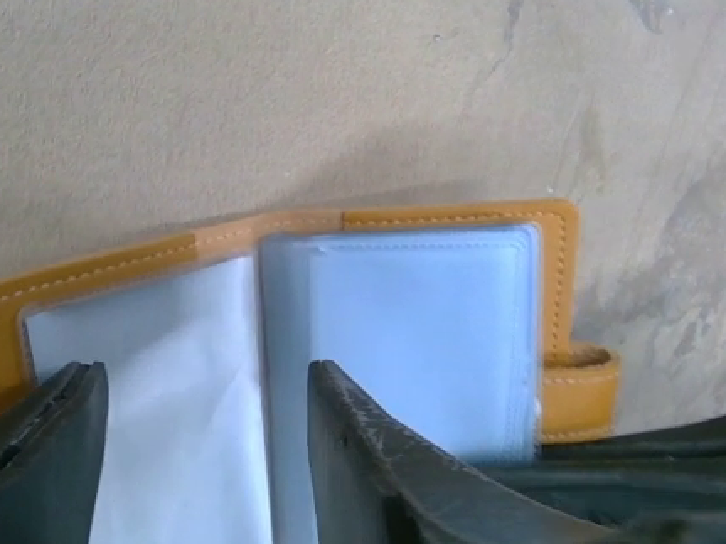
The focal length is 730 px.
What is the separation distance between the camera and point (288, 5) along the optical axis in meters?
0.173

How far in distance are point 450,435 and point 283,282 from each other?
2.29 inches

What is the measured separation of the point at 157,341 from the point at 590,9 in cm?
19.4

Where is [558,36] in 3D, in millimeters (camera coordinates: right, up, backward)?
(64, 79, -253)

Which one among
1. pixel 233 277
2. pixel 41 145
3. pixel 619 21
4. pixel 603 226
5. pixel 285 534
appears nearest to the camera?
pixel 41 145

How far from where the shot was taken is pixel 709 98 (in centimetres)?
34.1

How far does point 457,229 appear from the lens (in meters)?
0.180

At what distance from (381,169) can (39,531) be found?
14.0 cm

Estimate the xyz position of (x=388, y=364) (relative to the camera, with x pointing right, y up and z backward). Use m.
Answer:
(0.005, -0.023, -0.183)

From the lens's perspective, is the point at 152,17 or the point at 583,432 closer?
the point at 152,17

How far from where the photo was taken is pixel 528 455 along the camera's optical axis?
19.7 centimetres

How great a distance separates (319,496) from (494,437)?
75 mm

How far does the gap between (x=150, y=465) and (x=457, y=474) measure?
0.091 meters

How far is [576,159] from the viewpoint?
275 millimetres

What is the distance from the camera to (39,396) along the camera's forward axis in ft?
0.357

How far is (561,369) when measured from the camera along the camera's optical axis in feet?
0.656

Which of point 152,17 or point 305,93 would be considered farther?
point 305,93

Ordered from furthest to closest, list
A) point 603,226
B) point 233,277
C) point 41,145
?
1. point 603,226
2. point 233,277
3. point 41,145

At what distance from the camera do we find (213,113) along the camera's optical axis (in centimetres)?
16.4

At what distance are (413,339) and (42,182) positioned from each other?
0.095 metres

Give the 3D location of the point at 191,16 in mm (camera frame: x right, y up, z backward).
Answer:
(-38, 57, -155)

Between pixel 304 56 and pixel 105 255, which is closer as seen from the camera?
pixel 105 255

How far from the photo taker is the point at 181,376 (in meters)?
0.162
